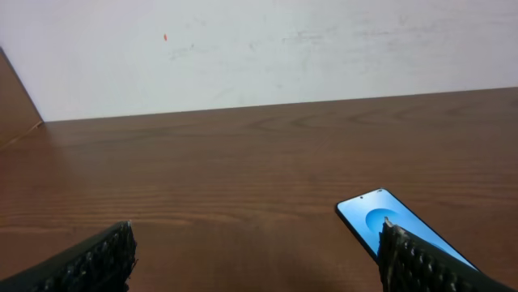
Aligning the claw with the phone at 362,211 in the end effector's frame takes 11.6 centimetres right and 12.7 centimetres down.
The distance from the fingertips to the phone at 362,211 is 24.0 centimetres.
